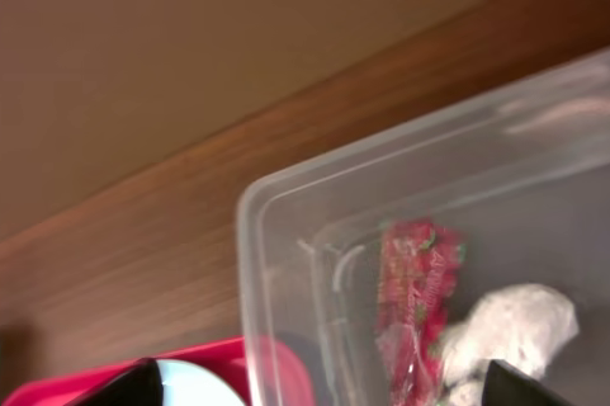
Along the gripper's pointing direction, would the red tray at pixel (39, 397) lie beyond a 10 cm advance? yes
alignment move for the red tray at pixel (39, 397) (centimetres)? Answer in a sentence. That's 25 cm to the left and 21 cm down.
